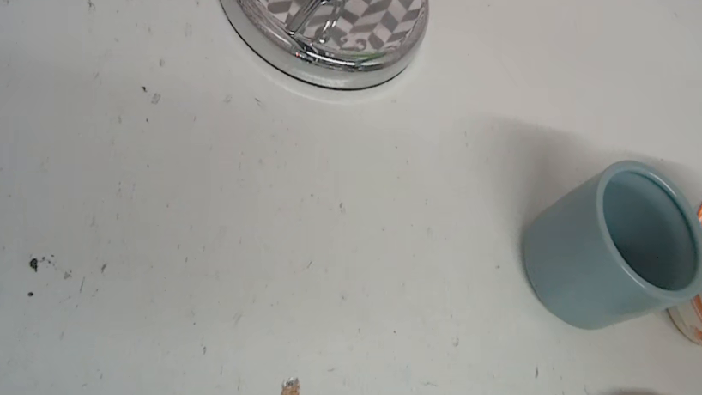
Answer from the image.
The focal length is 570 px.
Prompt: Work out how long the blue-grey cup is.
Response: ~9.7 cm

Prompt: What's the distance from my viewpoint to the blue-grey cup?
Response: ~31.5 cm

